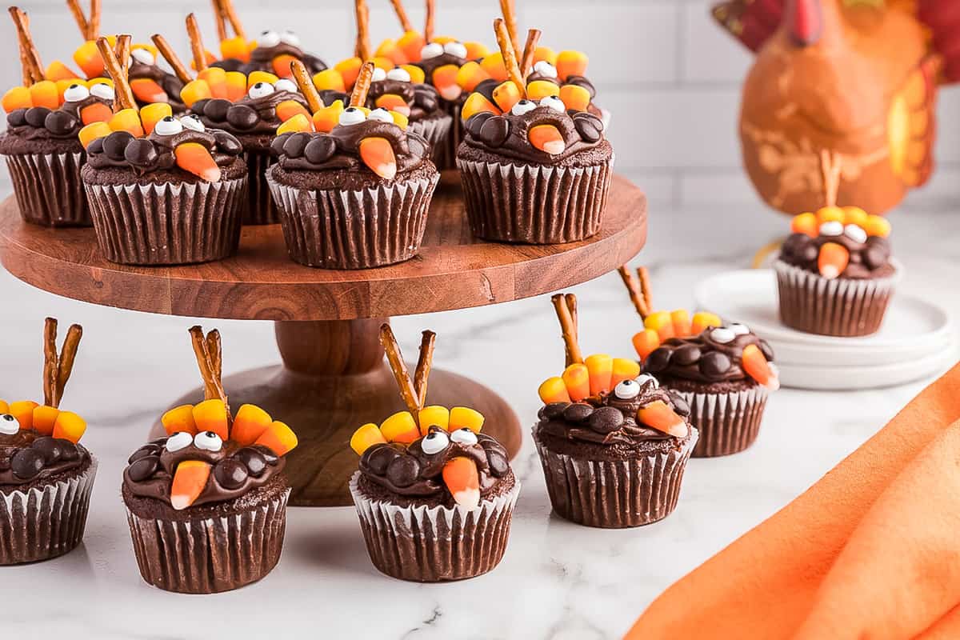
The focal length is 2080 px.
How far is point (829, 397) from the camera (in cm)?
108.3
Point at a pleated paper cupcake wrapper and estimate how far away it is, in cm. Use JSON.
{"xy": [434, 535], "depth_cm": 84.8}
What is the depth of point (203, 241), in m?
0.87
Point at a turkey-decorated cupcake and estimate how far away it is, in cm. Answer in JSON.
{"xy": [208, 490], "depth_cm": 82.6}
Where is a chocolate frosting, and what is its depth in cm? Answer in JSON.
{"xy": [221, 480], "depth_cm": 82.7}
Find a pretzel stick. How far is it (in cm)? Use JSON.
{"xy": [399, 370], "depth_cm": 86.7}
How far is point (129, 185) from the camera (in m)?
0.85
